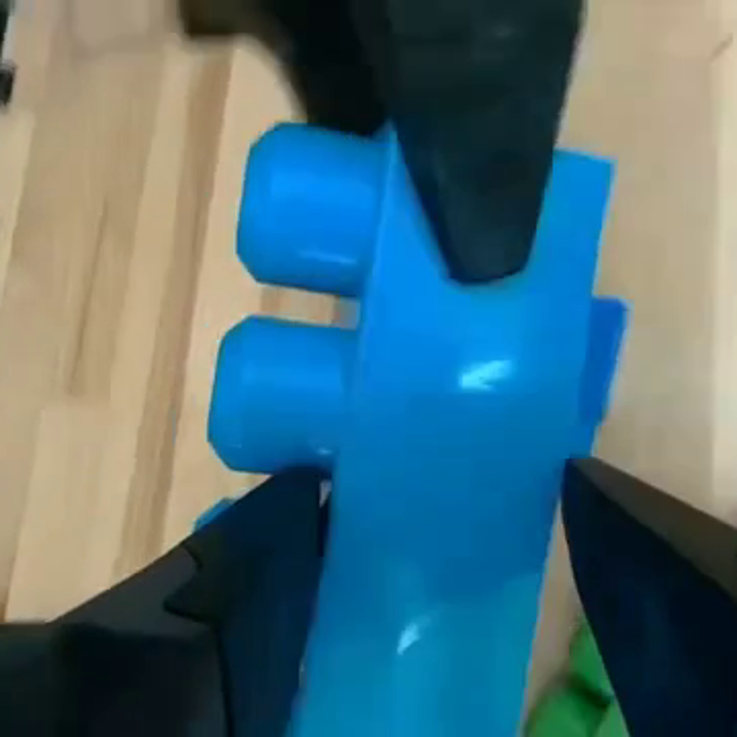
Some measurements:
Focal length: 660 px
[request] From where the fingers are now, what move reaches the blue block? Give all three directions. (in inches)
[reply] 0.0 inches to the left, 0.6 inches up and 0.1 inches back in the gripper frame.
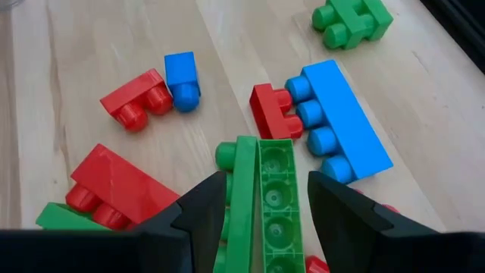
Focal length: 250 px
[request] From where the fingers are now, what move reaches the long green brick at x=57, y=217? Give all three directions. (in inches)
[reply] 6.5 inches to the left, 3.0 inches down and 2.7 inches forward in the gripper frame.
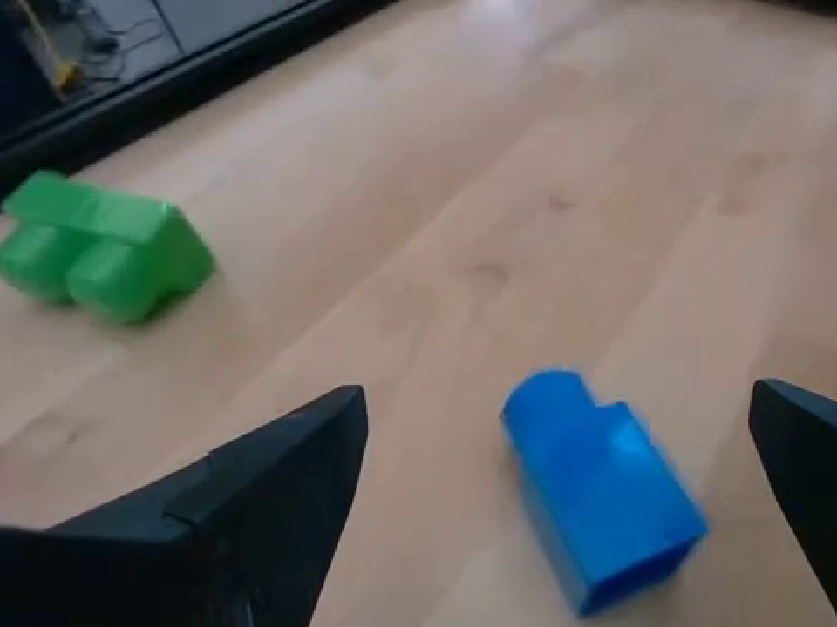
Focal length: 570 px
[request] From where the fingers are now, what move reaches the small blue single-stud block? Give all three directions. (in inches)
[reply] 0.7 inches to the right, 1.3 inches down and 0.4 inches forward in the gripper frame.
